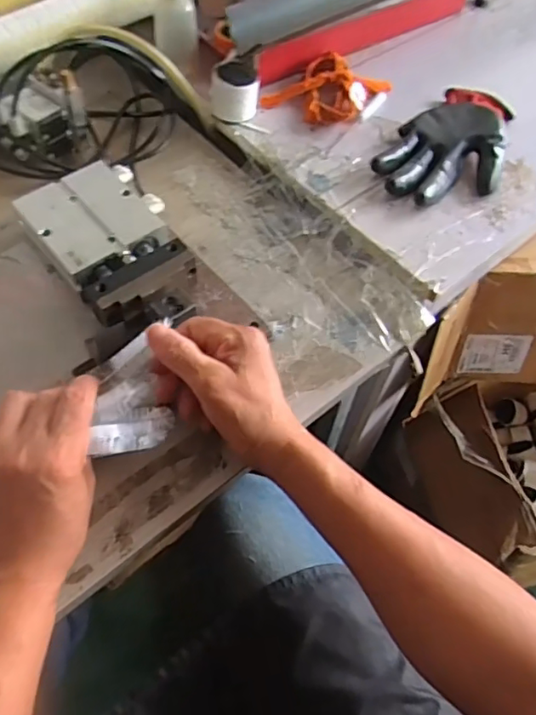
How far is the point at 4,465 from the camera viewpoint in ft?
1.165

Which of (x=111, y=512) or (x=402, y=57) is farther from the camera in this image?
(x=402, y=57)

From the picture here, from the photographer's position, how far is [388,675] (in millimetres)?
476

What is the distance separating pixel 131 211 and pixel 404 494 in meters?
0.787

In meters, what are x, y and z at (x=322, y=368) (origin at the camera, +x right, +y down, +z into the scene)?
(0.048, 0.009, 0.502)

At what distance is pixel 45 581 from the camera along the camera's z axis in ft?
1.199

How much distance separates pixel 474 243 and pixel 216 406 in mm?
330

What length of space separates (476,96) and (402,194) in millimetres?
198

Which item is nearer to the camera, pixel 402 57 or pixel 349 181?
pixel 349 181

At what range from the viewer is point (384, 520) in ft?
1.248

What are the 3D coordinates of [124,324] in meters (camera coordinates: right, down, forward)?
(-0.122, -0.028, 0.485)

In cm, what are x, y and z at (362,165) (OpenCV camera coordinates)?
(10.3, -20.8, 61.6)

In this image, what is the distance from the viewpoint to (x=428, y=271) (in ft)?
1.785

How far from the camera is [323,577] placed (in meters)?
0.523

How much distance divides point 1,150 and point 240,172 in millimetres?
256

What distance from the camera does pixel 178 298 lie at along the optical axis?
1.551 feet

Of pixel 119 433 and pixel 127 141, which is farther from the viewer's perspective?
pixel 127 141

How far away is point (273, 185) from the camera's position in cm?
61.2

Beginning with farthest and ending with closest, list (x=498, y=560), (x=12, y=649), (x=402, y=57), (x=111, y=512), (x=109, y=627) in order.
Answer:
(x=109, y=627), (x=498, y=560), (x=402, y=57), (x=111, y=512), (x=12, y=649)

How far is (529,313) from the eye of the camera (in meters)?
0.776

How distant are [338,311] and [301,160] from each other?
19.0 centimetres

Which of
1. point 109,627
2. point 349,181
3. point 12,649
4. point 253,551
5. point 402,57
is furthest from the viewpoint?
point 109,627

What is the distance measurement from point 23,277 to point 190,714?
16.57 inches
